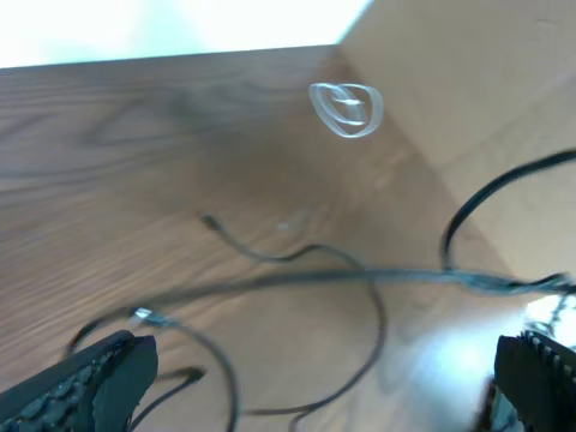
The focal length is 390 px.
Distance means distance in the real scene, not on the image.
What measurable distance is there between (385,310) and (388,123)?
0.508m

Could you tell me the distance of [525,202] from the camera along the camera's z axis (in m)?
0.830

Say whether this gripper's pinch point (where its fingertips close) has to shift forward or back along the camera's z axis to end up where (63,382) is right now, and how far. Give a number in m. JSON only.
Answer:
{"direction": "back", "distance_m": 0.023}

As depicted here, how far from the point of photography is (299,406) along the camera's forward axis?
0.433 meters

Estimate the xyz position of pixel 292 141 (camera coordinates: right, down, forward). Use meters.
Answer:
(0.009, -0.128, 0.670)

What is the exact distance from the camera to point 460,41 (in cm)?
78.2

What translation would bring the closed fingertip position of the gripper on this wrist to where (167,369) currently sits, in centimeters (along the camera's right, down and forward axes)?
(-12.2, 11.0, 28.5)

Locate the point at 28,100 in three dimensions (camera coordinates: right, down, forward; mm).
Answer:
(-274, -123, 441)

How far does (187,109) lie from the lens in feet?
1.862

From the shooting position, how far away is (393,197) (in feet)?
2.506

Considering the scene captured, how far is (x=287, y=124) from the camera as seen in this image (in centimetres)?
68.5

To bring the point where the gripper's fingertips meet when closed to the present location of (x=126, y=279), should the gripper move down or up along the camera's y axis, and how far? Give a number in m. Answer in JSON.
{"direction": "down", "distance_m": 0.028}

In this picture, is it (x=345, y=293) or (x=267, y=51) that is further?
(x=267, y=51)

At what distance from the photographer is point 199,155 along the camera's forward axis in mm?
536

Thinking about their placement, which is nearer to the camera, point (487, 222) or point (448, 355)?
point (448, 355)

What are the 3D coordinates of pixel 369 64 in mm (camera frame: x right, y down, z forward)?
(195, -365, 922)

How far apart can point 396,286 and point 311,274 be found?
0.176m

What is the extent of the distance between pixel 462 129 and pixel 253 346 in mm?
690

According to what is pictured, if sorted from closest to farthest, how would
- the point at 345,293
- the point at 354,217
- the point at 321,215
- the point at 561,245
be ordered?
1. the point at 345,293
2. the point at 321,215
3. the point at 354,217
4. the point at 561,245

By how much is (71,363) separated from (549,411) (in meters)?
0.092

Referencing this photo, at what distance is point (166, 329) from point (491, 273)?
0.733 metres

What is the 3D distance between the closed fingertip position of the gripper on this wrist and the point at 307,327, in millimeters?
413

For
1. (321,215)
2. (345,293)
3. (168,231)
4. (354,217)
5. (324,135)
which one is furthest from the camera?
(324,135)

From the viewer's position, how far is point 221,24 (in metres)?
0.624

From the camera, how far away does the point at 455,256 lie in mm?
790

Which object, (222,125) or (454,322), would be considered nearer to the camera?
(222,125)
